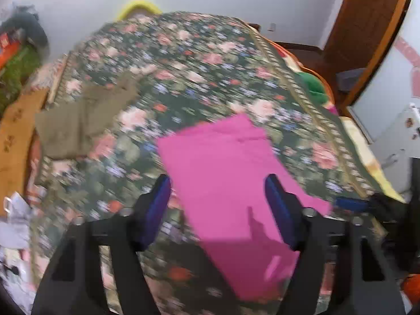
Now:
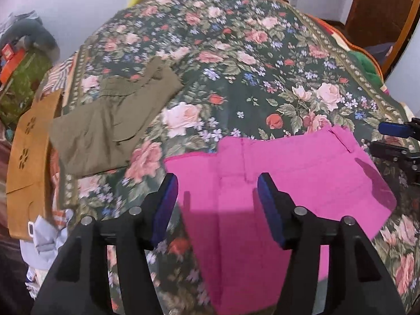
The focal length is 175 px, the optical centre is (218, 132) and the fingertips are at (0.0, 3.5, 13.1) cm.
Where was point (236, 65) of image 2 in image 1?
[184, 82]
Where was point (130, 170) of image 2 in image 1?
[94, 155]
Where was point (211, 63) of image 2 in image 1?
[164, 80]
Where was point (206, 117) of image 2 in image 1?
[151, 120]
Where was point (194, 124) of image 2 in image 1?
[141, 124]
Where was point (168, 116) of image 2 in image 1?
[123, 116]
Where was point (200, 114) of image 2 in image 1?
[147, 117]
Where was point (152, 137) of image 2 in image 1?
[111, 132]
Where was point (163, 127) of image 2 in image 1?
[119, 123]
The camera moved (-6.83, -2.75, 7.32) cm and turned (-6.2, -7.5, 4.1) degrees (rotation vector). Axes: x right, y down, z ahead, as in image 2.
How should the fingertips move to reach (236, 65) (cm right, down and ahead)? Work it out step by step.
Match in image 1: (184, 82)
Lens distortion: too large to triangulate
Estimated depth ≈ 29.0 cm
Right of the camera ≈ 3.2 cm
Down from the camera ≈ -11.8 cm
Offset = (right, down, depth) − fingertips = (3.2, -11.8, 29.0) − (0.0, 3.5, 13.1) = (3.2, -15.3, 15.9) cm
Is that point where the fingertips would close? no
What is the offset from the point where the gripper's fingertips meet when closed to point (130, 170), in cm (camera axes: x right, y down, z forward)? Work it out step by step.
Match in image 1: (94, 155)
Lens distortion: too large to triangulate
Estimated depth ≈ 20.6 cm
Right of the camera ≈ -11.5 cm
Down from the camera ≈ 4.9 cm
Offset = (right, down, depth) − fingertips = (-11.5, 4.9, 20.6) − (0.0, 3.5, 13.1) = (-11.5, 1.4, 7.5) cm
Is that point where the fingertips would close? no
